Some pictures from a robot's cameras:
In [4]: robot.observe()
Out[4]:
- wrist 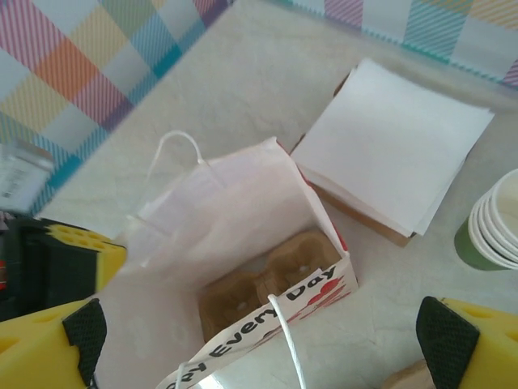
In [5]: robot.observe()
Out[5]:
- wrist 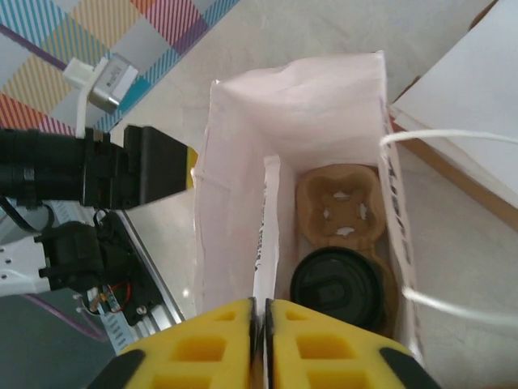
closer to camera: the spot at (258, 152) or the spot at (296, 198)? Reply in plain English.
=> In the comparison between the spot at (258, 152) and the spot at (296, 198), the closer to the camera is the spot at (258, 152).
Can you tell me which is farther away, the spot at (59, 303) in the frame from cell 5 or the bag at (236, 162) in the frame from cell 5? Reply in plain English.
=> Checking the spot at (59, 303) in the frame from cell 5 against the bag at (236, 162) in the frame from cell 5, the farther from the camera turns out to be the spot at (59, 303) in the frame from cell 5.
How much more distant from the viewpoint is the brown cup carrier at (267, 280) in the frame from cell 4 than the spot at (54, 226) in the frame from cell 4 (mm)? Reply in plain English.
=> The difference in camera distance, the brown cup carrier at (267, 280) in the frame from cell 4 minus the spot at (54, 226) in the frame from cell 4, is 195 mm.
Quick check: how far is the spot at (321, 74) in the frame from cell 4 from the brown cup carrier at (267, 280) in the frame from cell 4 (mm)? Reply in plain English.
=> The actual distance between the spot at (321, 74) in the frame from cell 4 and the brown cup carrier at (267, 280) in the frame from cell 4 is close to 389 mm.
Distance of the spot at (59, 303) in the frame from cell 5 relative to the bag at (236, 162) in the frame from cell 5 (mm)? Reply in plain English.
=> A straight line from the bag at (236, 162) in the frame from cell 5 to the spot at (59, 303) in the frame from cell 5 would be 506 mm long.
